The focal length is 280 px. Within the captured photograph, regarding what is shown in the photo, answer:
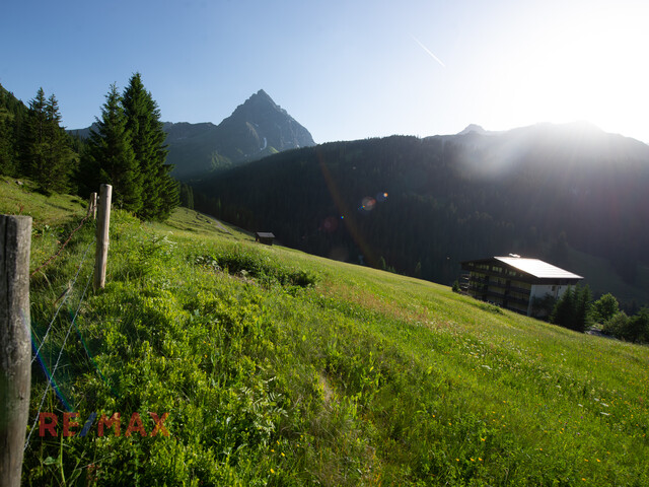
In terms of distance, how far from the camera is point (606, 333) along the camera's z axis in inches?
2591

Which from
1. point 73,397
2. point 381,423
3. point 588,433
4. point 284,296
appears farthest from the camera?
point 284,296

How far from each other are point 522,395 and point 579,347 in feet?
39.3

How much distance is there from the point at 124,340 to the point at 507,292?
74.8 meters

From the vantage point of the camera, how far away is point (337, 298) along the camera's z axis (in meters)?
11.3

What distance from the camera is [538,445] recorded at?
4676mm

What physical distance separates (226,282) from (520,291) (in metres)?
70.7

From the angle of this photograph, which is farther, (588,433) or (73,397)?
(588,433)

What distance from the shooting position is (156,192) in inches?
1286

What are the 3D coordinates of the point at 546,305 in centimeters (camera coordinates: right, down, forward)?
(4755, 1338, 5928)

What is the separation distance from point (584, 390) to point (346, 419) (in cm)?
895

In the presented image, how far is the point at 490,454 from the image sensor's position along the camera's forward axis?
14.1 ft

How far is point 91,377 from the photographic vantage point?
11.6ft

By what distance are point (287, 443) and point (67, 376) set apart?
303cm

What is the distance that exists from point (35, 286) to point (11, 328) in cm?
564

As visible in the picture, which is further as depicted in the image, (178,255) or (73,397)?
(178,255)

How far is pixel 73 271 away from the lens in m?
6.52

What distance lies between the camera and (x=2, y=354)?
1991 millimetres

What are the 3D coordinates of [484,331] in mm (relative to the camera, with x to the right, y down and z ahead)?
(7728, 4244, 13367)

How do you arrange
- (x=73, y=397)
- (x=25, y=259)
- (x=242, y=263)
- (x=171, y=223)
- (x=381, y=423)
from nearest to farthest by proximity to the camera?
(x=25, y=259) → (x=73, y=397) → (x=381, y=423) → (x=242, y=263) → (x=171, y=223)

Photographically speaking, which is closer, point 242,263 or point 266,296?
point 266,296

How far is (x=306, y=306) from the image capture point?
8.65 meters

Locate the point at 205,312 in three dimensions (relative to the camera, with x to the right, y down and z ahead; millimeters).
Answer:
(-2524, 1471, 5852)
